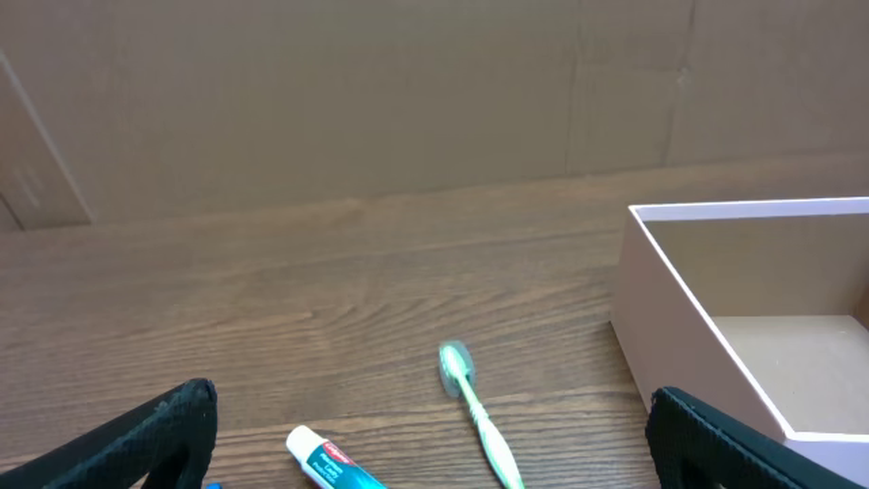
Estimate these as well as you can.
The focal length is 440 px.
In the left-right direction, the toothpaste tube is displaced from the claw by 6cm to the left.
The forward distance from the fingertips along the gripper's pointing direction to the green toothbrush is 17cm.
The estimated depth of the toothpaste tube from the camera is 25cm.
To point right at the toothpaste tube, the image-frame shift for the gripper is down.
